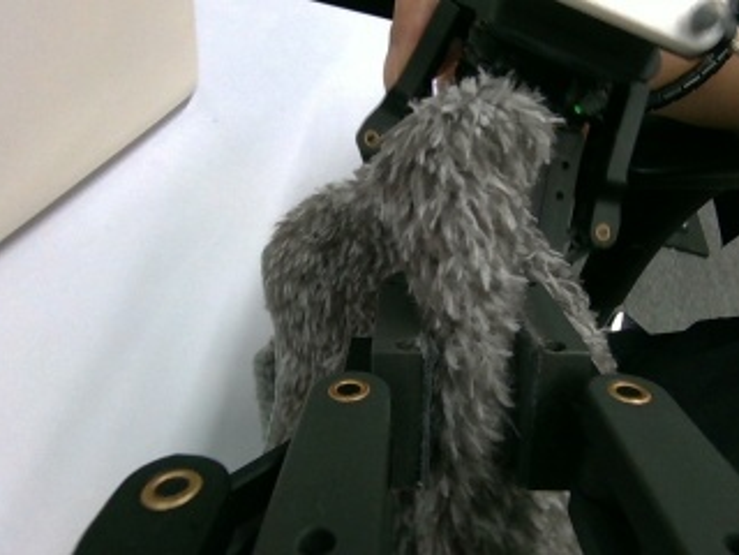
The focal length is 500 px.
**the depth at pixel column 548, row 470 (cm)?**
7.7cm

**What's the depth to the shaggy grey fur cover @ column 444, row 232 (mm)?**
85mm

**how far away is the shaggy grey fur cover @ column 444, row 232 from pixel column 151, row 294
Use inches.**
8.8in

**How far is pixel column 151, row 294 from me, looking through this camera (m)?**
0.270m

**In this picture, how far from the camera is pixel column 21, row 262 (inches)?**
10.6in

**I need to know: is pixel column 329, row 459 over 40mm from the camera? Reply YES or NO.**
YES

